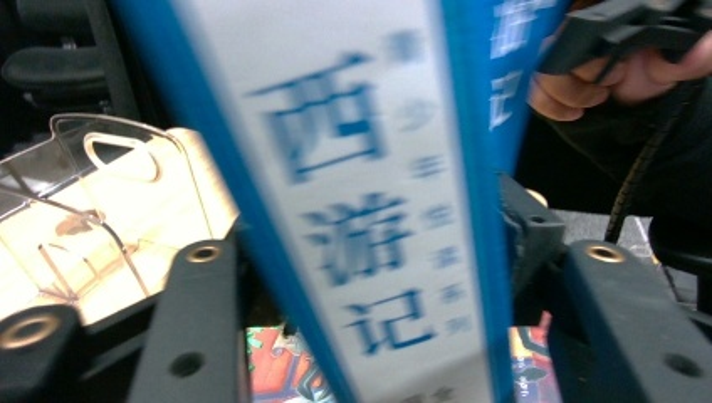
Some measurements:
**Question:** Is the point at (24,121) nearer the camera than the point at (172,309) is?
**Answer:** No.

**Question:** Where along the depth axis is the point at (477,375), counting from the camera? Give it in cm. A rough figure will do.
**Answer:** 8 centimetres.

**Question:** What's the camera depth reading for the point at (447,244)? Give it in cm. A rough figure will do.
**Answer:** 6 centimetres.

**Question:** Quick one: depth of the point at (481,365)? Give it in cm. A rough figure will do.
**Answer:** 8 centimetres.

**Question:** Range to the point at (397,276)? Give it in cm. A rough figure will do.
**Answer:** 7 centimetres.

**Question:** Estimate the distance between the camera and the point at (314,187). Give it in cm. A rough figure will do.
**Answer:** 6 centimetres.

